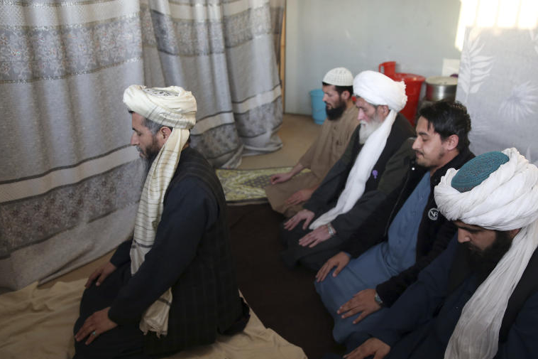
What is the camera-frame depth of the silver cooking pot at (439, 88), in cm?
467.6
